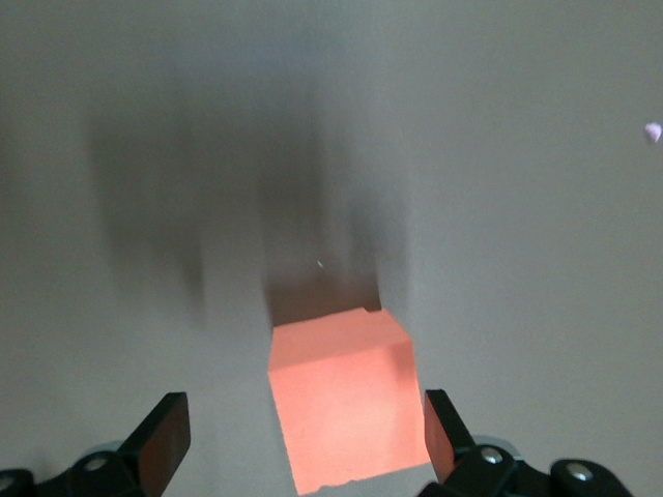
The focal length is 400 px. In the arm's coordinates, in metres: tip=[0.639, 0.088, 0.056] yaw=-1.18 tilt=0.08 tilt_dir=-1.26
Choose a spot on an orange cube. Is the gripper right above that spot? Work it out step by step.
Orange cube: pixel (346, 399)
Spot straight below the gripper: (306, 385)
Gap right in the image ≈ 0.017 m
Gap up in the image ≈ -0.007 m
Image right, in the arm's axes = (cos(yaw), sin(yaw)) = (cos(-1.18), sin(-1.18)) = (0.381, -0.925)
Image up, in the arm's axes = (-sin(yaw), cos(yaw)) = (0.925, 0.381)
Move = gap right * image right + gap up * image up = 0.017 * (0.381, -0.925) + (-0.007) * (0.925, 0.381) = (0.000, -0.018) m
New position = tip + move = (0.639, 0.088) + (0.000, -0.018) = (0.639, 0.070) m
Distance to move = sqrt(0.000^2 + (-0.018)^2) = 0.018 m
Lined up (within 0.02 m)? 0.018 < 0.02, so yes
